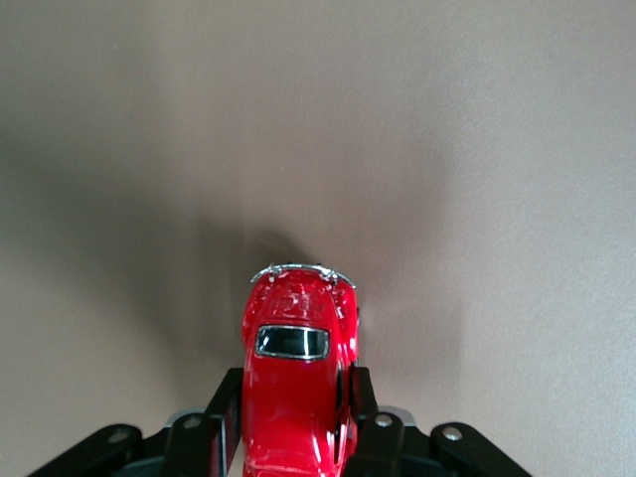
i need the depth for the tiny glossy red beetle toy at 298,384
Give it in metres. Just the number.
0.131
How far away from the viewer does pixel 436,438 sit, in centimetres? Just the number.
10.6
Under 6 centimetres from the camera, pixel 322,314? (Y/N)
N
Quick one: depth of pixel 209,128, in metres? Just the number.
0.153
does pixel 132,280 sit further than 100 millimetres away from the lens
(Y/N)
Y
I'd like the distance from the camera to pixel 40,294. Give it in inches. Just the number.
7.1
